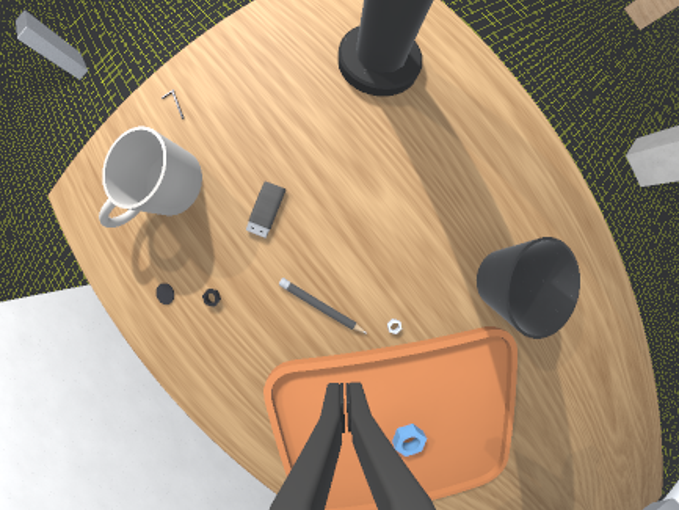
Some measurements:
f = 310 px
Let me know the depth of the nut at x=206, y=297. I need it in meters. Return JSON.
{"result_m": 0.29}
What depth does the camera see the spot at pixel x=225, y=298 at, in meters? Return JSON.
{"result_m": 0.29}
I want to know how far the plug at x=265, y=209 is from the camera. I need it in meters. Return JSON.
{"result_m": 0.28}
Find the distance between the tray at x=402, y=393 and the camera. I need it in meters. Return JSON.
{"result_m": 0.30}
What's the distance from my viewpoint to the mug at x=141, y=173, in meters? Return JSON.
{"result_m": 0.27}
